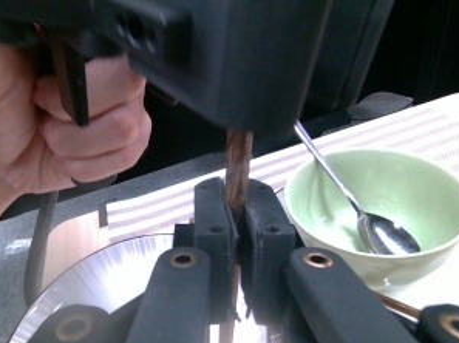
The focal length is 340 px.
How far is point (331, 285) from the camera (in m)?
0.063
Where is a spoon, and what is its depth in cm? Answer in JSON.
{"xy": [385, 238], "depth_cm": 24.8}
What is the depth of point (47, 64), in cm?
13.8
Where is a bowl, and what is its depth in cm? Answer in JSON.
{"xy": [404, 189], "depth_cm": 26.7}
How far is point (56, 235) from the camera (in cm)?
38.4
